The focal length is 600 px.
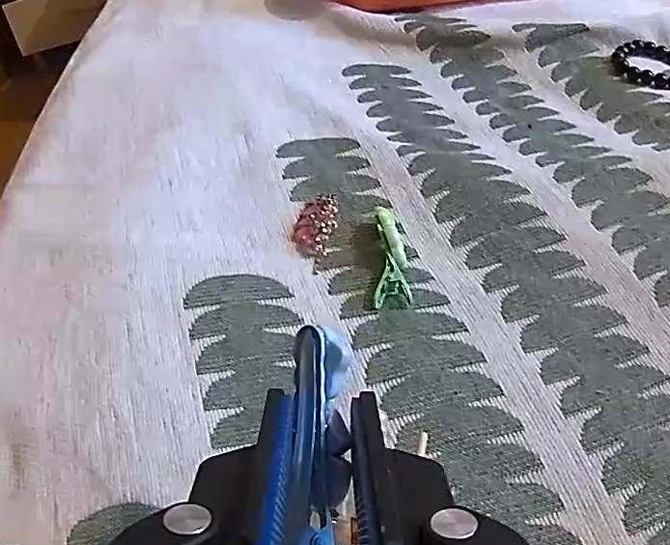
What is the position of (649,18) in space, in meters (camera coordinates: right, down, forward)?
(0.227, -0.179, 0.357)

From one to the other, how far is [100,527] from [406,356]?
13.1 centimetres

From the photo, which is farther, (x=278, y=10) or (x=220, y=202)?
(x=278, y=10)

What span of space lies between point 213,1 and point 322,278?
350 mm

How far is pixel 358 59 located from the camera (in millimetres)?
392

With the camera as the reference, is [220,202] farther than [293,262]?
Yes

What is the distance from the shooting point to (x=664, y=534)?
6.41 inches

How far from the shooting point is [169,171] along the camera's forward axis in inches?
12.41

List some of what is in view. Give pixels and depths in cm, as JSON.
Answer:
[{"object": "light blue hair clip", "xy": [321, 391], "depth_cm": 11.9}, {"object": "bed", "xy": [136, 169], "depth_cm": 32.3}]

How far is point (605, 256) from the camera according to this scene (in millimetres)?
245

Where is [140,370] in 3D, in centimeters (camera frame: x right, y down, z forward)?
(-7.8, 4.0, 22.9)

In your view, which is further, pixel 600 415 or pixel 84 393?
pixel 84 393

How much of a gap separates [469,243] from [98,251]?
179 millimetres

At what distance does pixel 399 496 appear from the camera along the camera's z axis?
0.08 meters

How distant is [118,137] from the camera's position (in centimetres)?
35.9

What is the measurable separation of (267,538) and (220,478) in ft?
0.06

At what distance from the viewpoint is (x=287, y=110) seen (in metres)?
0.35

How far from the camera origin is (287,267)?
26.5 cm
